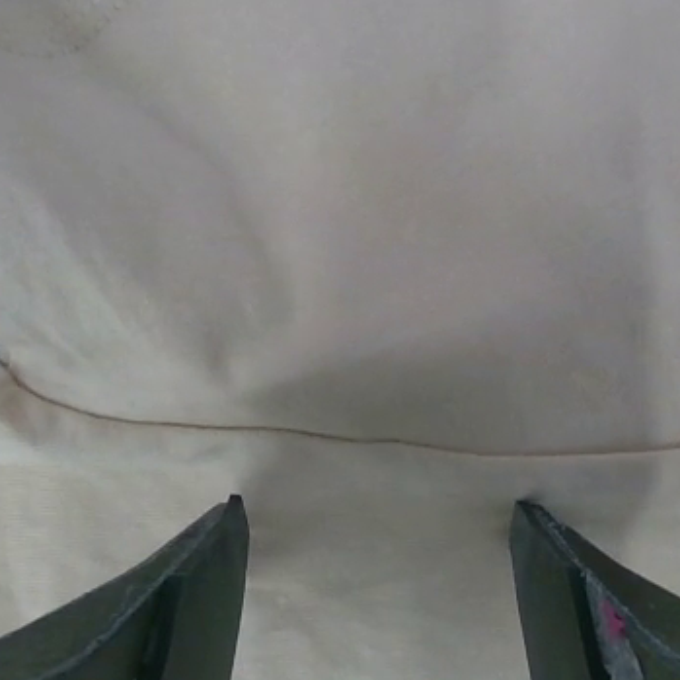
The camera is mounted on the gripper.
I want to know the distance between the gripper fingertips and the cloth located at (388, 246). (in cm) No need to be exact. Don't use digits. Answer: Five centimetres
